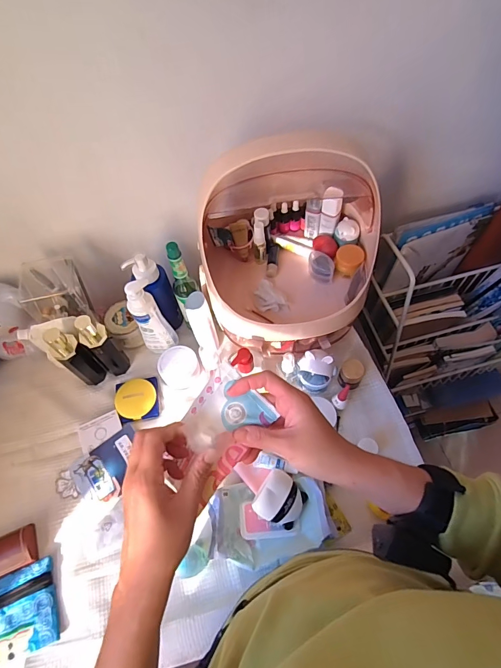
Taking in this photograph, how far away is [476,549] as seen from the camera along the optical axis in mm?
336

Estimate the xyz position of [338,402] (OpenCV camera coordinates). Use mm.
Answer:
(162, 125, 688)

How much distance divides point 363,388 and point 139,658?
1.786 feet

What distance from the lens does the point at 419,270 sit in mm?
888

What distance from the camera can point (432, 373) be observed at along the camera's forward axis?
1.034m

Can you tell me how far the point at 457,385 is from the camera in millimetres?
1225

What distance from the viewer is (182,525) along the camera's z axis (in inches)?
12.77

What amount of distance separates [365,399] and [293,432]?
395 millimetres

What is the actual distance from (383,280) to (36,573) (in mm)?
887

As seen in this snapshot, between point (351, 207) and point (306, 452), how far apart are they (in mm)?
492

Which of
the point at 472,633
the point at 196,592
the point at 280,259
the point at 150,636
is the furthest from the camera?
the point at 280,259

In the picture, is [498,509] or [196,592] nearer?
[498,509]

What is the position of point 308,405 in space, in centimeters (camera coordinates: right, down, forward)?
(5.6, 6.9, 36.5)

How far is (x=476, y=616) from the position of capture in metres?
0.239

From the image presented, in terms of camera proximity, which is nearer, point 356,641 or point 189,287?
point 356,641

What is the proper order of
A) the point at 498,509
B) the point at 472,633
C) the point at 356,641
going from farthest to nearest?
the point at 498,509 → the point at 356,641 → the point at 472,633

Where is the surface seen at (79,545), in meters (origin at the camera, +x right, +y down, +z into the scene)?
(-0.283, 0.350, 0.621)

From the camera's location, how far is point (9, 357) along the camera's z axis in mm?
779

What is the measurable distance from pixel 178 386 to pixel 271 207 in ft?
1.278

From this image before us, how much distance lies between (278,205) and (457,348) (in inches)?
26.36

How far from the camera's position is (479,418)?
1308 millimetres

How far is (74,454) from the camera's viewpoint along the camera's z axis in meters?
0.691

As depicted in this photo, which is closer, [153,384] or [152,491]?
[152,491]
